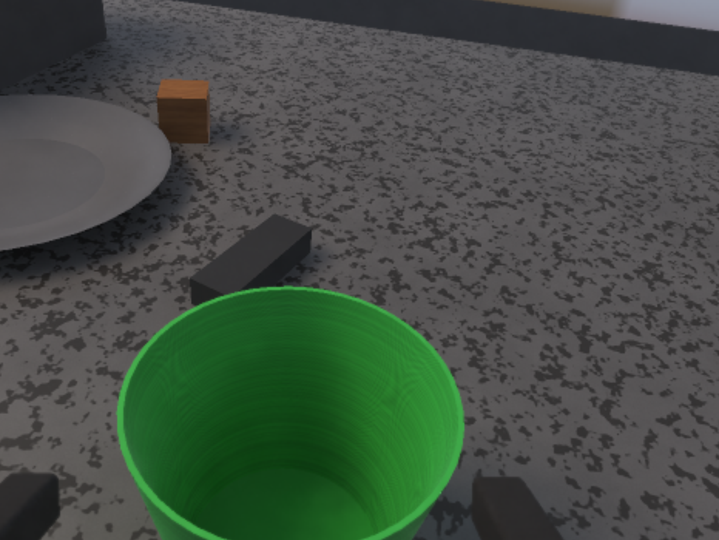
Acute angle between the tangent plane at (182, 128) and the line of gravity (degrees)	0
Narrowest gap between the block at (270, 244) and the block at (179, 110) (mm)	131
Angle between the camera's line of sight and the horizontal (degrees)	37
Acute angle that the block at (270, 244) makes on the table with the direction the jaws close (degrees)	60
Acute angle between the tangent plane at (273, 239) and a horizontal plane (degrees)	0
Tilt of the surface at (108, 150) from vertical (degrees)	69
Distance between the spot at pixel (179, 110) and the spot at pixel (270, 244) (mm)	167
